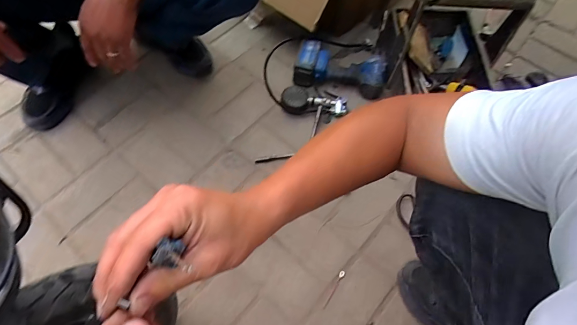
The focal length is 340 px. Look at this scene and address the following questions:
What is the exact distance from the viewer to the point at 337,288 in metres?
0.69

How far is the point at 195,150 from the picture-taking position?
2.671 ft

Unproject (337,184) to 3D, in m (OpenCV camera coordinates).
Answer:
(0.050, 0.022, 0.345)

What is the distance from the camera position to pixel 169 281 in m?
0.22

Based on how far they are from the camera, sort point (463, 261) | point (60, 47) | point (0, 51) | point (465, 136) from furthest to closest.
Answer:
point (60, 47) → point (0, 51) → point (463, 261) → point (465, 136)

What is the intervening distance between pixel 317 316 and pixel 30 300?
1.569 feet

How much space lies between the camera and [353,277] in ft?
2.29

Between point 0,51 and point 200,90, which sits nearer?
point 0,51

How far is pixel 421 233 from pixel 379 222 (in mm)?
351

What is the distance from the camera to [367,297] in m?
0.68

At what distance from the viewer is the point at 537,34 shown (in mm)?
931

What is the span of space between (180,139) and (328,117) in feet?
1.23

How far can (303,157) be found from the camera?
329mm

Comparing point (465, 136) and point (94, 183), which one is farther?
point (94, 183)

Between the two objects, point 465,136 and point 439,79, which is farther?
point 439,79

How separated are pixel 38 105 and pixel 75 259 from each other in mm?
386

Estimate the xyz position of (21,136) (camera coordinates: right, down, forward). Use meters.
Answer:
(-0.666, -0.065, 0.838)

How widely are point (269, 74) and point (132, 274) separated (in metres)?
0.86

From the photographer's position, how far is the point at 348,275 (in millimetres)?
699

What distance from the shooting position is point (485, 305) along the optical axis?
0.36 meters

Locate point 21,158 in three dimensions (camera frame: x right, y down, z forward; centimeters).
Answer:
(-64.9, -1.0, 81.7)

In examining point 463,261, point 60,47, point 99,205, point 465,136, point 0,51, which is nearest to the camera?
point 465,136

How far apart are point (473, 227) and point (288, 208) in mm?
205
